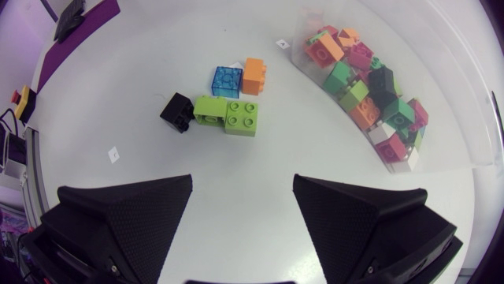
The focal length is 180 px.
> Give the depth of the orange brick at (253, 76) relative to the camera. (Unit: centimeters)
18.5 centimeters
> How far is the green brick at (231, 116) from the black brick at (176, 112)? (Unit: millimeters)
56 millimeters
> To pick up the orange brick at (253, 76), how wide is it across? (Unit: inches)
0.9 inches
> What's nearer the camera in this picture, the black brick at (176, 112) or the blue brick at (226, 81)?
the black brick
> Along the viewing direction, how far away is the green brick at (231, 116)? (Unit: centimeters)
18.1 centimeters
